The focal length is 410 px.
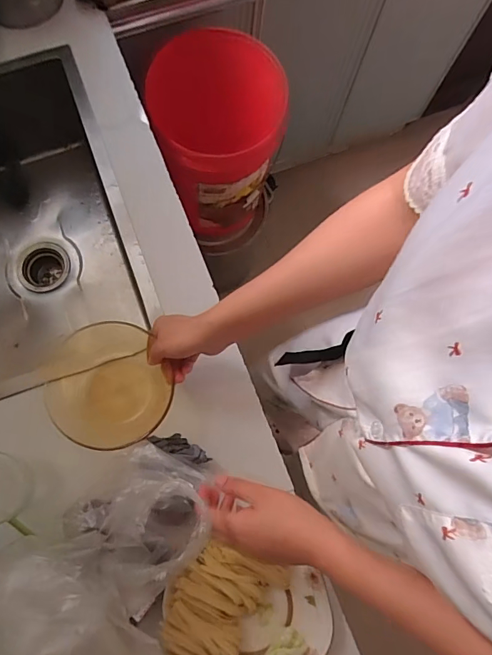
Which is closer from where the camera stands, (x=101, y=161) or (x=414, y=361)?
(x=414, y=361)

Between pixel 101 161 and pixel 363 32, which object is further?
pixel 363 32

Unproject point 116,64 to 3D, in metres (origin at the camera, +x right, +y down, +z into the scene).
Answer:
(-0.281, -0.552, 0.914)

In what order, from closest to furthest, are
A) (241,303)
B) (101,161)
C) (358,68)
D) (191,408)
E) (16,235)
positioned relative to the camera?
1. (241,303)
2. (191,408)
3. (101,161)
4. (16,235)
5. (358,68)

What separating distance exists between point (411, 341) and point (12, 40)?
3.006ft

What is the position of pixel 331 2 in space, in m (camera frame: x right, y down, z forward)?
(0.178, -0.710, 1.020)

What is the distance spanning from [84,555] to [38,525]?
9.95 inches

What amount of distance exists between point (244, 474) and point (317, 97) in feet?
3.730

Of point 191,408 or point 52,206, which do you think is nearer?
point 191,408

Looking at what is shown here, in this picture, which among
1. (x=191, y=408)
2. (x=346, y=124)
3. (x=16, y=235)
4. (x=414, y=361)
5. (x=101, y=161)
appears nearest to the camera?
(x=414, y=361)

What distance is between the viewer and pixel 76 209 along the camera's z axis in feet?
2.792

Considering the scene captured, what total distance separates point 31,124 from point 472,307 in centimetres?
88.6

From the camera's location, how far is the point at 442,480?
0.845 ft

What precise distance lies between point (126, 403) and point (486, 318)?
45.9 cm

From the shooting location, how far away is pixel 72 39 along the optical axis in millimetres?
836

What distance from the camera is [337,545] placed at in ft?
1.168

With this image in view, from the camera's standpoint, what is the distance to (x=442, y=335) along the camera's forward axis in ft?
0.862

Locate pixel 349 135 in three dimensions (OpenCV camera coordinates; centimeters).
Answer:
(32.4, -61.5, 146.9)

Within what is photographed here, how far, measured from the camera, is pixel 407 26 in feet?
3.888

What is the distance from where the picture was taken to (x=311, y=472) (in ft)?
1.792

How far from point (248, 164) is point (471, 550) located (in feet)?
2.636

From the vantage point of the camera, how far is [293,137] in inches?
54.88

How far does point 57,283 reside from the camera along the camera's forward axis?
816 mm
